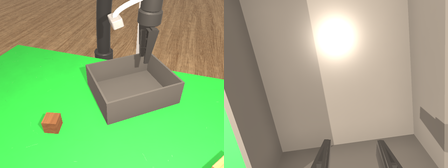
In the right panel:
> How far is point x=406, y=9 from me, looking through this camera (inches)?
9.5 inches
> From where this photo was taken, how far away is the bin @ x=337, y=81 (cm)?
26.8 centimeters
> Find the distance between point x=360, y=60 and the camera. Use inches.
10.2 inches
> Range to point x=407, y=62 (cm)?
26.0 centimeters
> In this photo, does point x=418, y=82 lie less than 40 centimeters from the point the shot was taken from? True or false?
true
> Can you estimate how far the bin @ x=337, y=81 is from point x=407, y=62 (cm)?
10.1 centimeters
